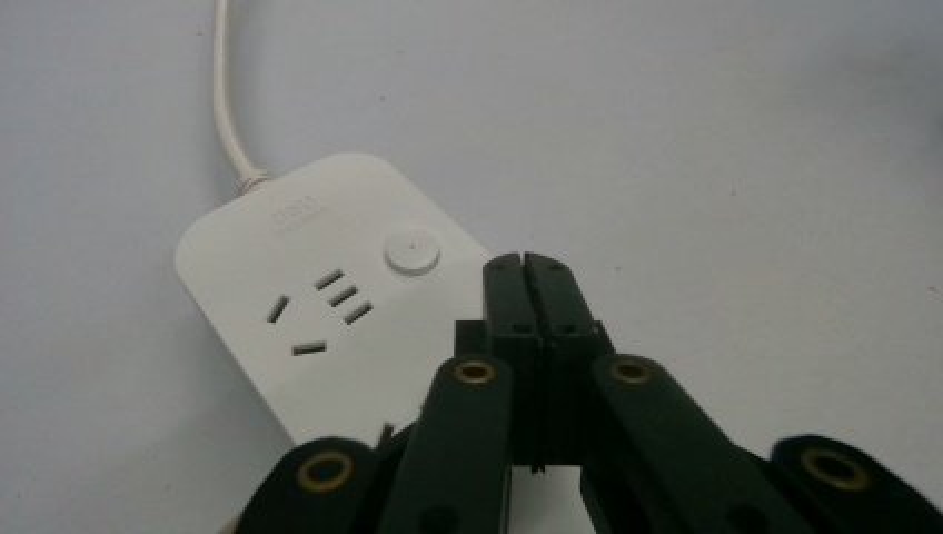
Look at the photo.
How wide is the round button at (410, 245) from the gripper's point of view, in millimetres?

The round button at (410, 245) measures 14 millimetres across.

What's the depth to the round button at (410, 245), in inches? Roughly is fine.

From where the picture was taken, the round button at (410, 245) is about 5 inches away.

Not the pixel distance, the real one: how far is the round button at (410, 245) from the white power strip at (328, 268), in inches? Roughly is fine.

From the round button at (410, 245) to the white power strip at (328, 268) it is 1 inch.

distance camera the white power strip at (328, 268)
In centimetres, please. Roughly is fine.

Looking through the camera, the white power strip at (328, 268) is about 13 centimetres away.

